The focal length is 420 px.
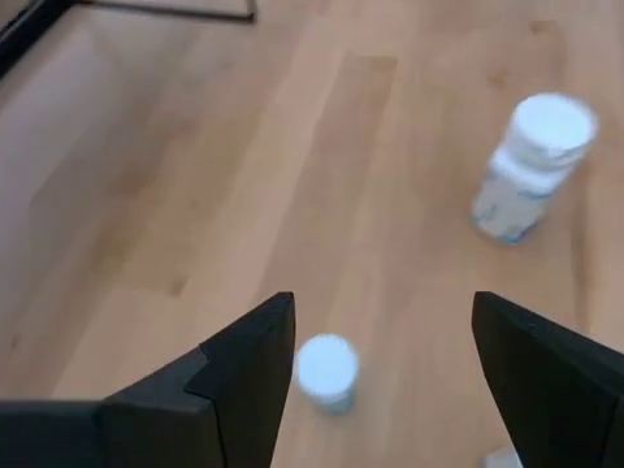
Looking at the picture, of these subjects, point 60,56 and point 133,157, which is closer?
point 133,157

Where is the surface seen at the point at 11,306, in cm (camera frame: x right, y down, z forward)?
(-18.7, 4.5, 27.5)

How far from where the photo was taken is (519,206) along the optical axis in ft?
0.731

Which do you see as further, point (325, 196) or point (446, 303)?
point (325, 196)

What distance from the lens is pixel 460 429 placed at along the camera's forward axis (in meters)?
0.208

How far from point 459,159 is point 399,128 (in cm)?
5.2

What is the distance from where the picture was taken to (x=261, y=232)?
0.283m

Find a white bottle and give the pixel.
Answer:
(532, 165)

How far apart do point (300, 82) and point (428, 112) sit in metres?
0.110

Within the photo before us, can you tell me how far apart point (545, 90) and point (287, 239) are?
0.788 feet

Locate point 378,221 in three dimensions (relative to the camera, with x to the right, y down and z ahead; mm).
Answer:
(45, -8, 277)

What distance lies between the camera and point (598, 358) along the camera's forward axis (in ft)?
0.208

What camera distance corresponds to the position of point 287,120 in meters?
0.336

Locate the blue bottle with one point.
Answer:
(326, 371)

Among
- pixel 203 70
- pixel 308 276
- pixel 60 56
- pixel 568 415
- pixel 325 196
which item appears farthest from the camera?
pixel 60 56

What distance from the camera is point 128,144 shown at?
33.9 centimetres

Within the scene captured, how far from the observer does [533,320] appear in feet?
0.264

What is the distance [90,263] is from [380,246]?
0.189m

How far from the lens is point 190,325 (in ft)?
0.835
